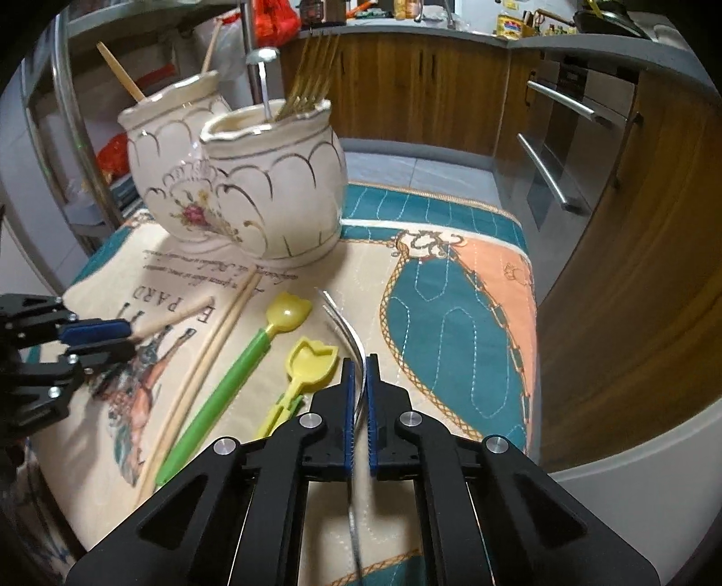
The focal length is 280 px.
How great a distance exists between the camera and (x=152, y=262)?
0.197 meters

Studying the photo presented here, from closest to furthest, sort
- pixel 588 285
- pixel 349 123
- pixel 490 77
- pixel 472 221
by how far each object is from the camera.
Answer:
pixel 472 221 → pixel 588 285 → pixel 490 77 → pixel 349 123

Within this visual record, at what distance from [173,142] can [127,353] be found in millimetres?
140

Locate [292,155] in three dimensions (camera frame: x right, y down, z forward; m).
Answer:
(-0.035, -0.072, 0.124)

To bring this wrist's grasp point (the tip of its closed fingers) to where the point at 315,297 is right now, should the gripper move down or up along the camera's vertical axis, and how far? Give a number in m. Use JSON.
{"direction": "up", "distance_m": 0.037}

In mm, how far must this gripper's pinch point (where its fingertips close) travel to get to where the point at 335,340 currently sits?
28

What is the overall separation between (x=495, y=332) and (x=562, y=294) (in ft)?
1.655

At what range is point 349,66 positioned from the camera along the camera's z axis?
106.2cm

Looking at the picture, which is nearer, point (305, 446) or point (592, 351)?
point (305, 446)

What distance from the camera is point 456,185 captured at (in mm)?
1235

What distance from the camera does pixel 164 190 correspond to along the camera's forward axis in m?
0.140

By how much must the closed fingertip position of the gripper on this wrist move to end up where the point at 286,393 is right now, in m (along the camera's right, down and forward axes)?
(-0.037, 0.009, -0.005)

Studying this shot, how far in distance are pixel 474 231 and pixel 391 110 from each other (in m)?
1.398

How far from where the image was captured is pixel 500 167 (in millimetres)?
1150

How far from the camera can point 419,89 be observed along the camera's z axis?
109.2cm

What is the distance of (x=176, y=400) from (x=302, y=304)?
0.095 m

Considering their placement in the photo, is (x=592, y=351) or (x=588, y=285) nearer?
(x=592, y=351)

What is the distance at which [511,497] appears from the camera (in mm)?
45

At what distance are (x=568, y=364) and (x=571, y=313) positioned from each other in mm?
105

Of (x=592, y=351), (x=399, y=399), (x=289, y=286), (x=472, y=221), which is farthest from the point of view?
(x=592, y=351)

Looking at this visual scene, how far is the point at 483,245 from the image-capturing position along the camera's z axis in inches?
7.34

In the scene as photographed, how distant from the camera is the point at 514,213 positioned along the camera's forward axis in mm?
902

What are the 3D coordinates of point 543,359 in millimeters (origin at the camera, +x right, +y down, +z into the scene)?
(422, 142, 537)

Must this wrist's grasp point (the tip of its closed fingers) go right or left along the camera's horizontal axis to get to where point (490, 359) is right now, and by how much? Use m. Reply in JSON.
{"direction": "right", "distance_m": 0.067}

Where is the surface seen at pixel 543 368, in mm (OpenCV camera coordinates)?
(418, 161, 528)

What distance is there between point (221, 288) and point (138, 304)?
81 mm
